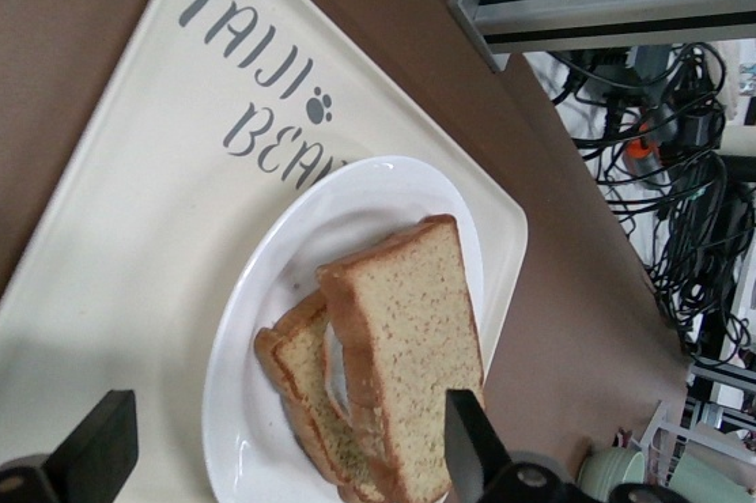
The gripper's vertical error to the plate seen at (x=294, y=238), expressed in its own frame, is 3.5 cm up.
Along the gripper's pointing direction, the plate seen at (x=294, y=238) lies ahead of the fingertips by 10.4 cm.
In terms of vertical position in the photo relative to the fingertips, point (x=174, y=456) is further down.
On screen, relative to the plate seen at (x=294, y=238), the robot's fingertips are lower.
